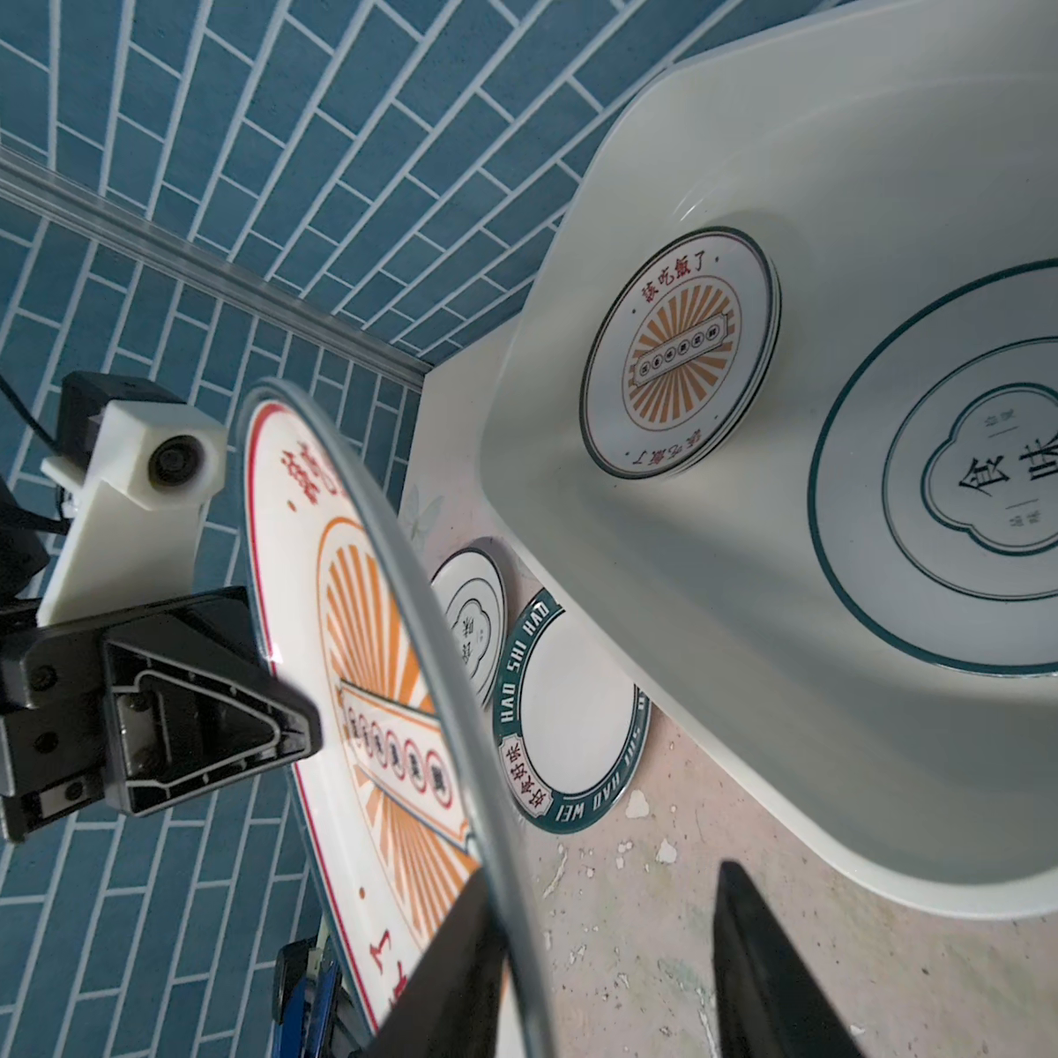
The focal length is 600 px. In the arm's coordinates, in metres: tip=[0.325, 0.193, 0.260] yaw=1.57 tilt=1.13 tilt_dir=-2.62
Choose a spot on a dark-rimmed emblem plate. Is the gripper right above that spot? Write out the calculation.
Dark-rimmed emblem plate: at (1056, 465)
Spot straight below the gripper: (948, 867)
Offset right in the picture ~ 0.057 m
Offset up in the picture ~ 0.148 m
Picture right, in the arm's axes = (cos(yaw), sin(yaw)) = (cos(1.57), sin(1.57)) = (0.001, 1.000)
Picture up, in the arm's axes = (-sin(yaw), cos(yaw)) = (-1.000, 0.001)
Move = offset right * picture right + offset up * picture up = 0.057 * (0.001, 1.000) + 0.148 * (-1.000, 0.001) = (-0.148, 0.057) m
New position = tip + move = (0.325, 0.193) + (-0.148, 0.057) = (0.177, 0.250) m
Distance to move = sqrt((-0.148)**2 + 0.057**2) = 0.159 m
Lined up (within 0.02 m)? 0.159 >= 0.02, so no
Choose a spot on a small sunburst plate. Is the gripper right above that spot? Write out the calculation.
Small sunburst plate: at (680, 353)
Spot straight below the gripper: (948, 867)
Offset right in the picture ~ -0.124 m
Offset up in the picture ~ 0.316 m
Picture right, in the arm's axes = (cos(yaw), sin(yaw)) = (cos(1.57), sin(1.57)) = (0.001, 1.000)
Picture up, in the arm's axes = (-sin(yaw), cos(yaw)) = (-1.000, 0.001)
Move = offset right * picture right + offset up * picture up = -0.124 * (0.001, 1.000) + 0.316 * (-1.000, 0.001) = (-0.316, -0.124) m
New position = tip + move = (0.325, 0.193) + (-0.316, -0.124) = (0.009, 0.069) m
Distance to move = sqrt((-0.316)**2 + (-0.124)**2) = 0.339 m
Lined up (within 0.02 m)? 0.339 >= 0.02, so no
